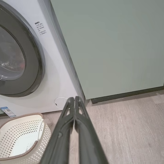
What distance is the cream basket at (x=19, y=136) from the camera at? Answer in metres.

0.654 metres

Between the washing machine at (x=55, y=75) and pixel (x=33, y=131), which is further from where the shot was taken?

Pixel (x=33, y=131)

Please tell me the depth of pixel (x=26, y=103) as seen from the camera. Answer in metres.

0.717 metres

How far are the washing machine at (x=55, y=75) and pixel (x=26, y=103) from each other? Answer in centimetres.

33.6 centimetres

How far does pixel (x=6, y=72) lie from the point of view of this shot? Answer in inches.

24.2 inches

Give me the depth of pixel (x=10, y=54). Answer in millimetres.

537 millimetres

